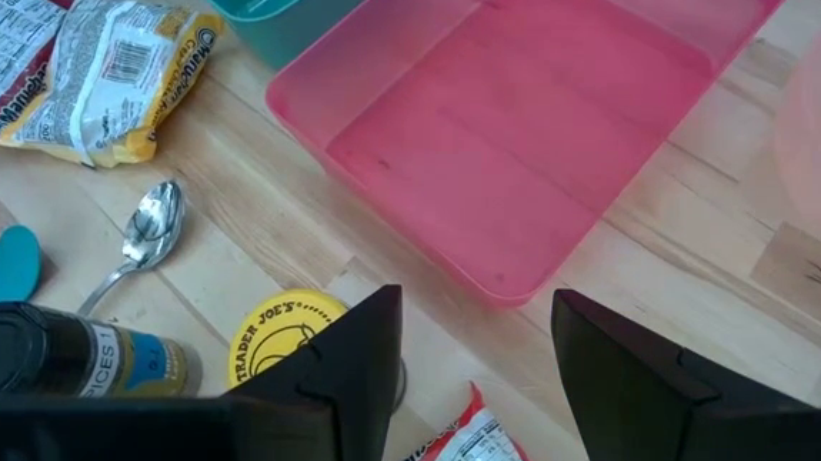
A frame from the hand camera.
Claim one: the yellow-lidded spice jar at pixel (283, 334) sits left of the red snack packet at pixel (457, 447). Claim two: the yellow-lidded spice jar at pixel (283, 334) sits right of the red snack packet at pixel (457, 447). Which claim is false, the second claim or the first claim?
the second claim
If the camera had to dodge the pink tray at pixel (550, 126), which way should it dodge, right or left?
left
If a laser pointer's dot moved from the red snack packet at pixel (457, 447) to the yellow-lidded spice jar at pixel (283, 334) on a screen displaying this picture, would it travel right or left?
left
